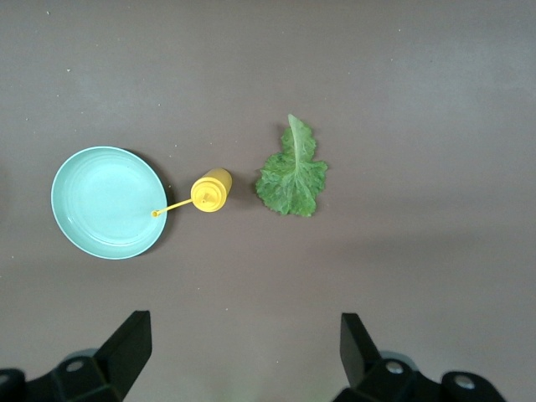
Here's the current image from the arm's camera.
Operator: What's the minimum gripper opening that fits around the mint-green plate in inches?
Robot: 7.7
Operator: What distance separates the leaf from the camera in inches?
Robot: 21.6
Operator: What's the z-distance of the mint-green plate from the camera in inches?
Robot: 22.3
